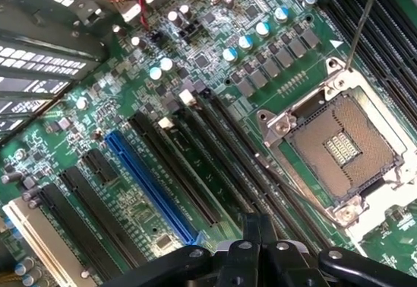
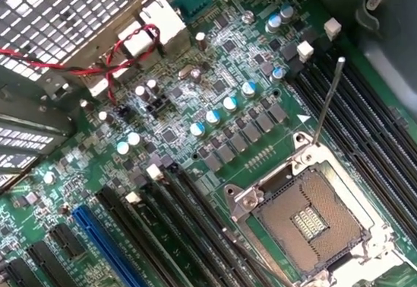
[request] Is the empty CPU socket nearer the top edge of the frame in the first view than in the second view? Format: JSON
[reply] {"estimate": "yes"}
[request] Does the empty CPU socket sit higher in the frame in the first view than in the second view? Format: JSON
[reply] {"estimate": "yes"}
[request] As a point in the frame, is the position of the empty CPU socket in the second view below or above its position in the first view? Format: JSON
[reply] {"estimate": "below"}
